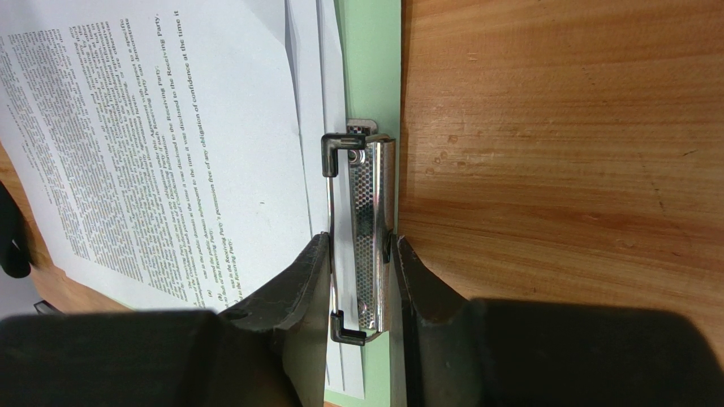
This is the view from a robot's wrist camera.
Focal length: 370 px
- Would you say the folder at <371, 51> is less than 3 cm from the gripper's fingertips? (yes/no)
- No.
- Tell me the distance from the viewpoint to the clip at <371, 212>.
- About 13.9 cm.
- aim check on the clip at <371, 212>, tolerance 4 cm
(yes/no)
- Yes.
